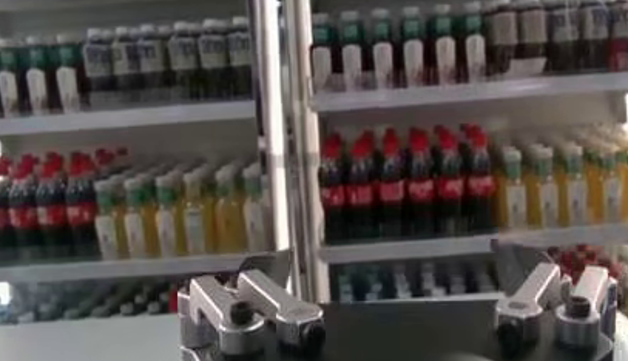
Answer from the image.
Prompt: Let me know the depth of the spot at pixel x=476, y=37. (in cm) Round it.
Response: 114

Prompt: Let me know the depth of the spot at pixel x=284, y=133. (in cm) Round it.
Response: 111

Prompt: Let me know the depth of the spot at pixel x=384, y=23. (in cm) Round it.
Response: 119

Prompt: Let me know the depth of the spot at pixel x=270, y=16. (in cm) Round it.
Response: 108

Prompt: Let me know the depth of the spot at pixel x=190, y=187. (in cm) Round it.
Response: 127

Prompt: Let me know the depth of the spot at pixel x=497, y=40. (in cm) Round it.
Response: 115

